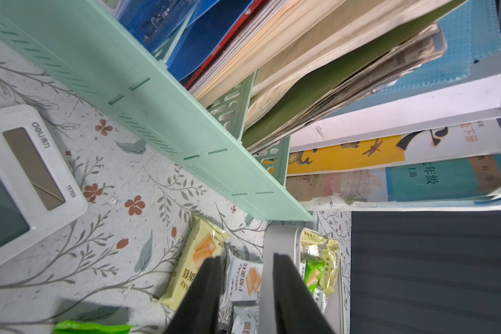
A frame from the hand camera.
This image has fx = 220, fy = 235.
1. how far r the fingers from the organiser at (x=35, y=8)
Approx. 16.4 centimeters
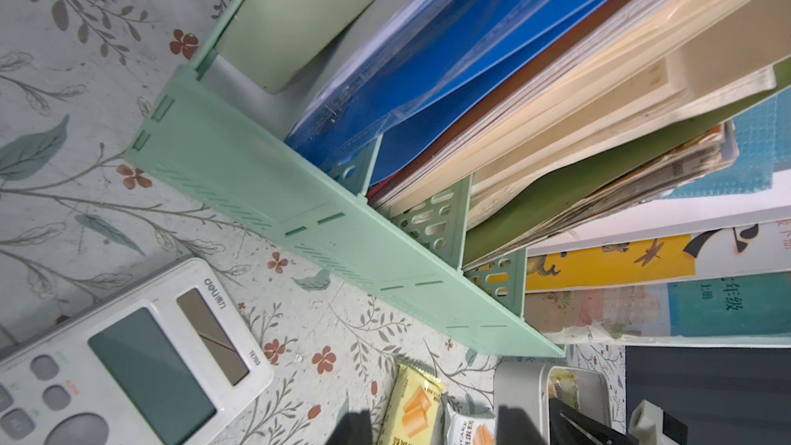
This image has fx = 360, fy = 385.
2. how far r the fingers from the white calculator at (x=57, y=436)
Approx. 15.0 centimeters
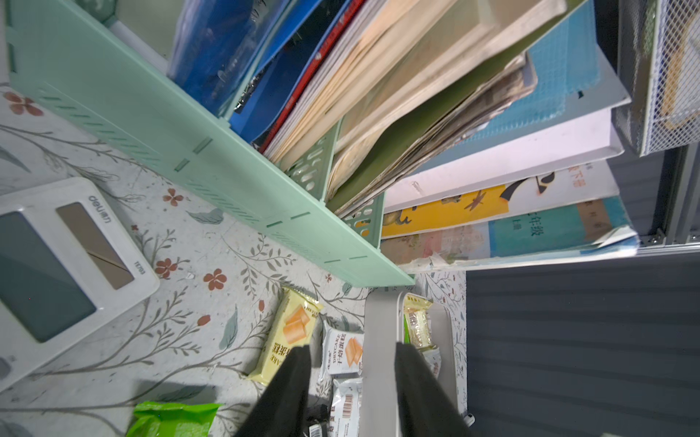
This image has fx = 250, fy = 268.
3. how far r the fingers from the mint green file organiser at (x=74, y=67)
Approx. 18.0 centimeters
